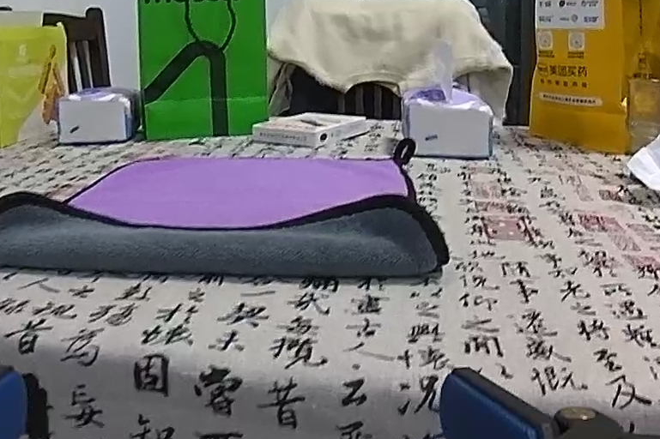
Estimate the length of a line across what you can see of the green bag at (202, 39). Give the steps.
Actual span ~ 17.0 cm
Edges: (138, 41), (265, 38)
Span in the image = sqrt((265 - 138)**2 + (41 - 38)**2) = 127 px
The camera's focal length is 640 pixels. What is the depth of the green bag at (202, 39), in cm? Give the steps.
Depth = focal length * actual span / span in the image = 640 * 17.0 / 127 = 85.7 cm
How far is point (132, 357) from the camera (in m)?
0.277
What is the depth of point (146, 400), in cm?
27.7
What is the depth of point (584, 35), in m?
0.709
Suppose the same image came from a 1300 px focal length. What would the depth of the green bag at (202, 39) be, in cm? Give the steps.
Depth = focal length * actual span / span in the image = 1300 * 17.0 / 127 = 174.0 cm
